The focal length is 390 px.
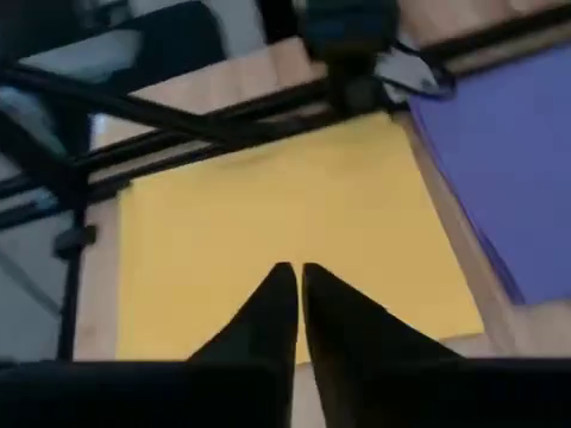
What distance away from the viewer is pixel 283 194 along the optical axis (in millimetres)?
410

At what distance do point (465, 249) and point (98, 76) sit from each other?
629mm

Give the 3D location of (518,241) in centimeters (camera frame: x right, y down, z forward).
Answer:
(19.6, 2.4, 33.5)

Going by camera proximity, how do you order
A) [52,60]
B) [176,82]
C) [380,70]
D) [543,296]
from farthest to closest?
[52,60] → [176,82] → [380,70] → [543,296]

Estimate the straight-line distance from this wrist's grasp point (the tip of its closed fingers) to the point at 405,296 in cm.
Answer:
25.0

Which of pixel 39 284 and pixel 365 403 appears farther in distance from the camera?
pixel 39 284

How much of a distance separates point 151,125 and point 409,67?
0.911 feet

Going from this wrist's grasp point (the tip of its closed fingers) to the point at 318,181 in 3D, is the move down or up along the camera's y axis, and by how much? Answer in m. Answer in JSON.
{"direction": "up", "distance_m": 0.053}

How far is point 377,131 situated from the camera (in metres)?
0.422

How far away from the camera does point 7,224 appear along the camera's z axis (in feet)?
1.574

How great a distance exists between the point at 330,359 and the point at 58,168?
433 millimetres

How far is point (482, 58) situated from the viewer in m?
0.428

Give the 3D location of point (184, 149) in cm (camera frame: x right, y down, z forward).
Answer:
(-12.3, -7.9, 47.0)

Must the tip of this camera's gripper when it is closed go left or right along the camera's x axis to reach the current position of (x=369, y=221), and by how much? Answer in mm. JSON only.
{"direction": "right", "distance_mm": 74}

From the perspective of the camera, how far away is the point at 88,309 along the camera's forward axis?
0.403 metres

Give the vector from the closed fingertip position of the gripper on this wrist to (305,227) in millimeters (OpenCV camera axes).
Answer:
(14, -6, 277)

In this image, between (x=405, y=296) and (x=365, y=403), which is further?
(x=405, y=296)

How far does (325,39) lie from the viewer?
0.345 metres

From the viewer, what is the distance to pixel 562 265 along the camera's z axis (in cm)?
31.8

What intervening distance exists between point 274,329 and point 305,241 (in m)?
0.313

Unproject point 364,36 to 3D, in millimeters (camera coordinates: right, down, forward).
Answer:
(68, -155, 340)

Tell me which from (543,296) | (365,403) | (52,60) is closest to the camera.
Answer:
(365,403)

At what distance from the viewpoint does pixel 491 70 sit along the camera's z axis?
1.370ft

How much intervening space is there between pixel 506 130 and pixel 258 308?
0.391 meters

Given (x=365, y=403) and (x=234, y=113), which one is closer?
(x=365, y=403)

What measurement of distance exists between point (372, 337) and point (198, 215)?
374 mm

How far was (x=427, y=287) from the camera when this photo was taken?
0.334 metres
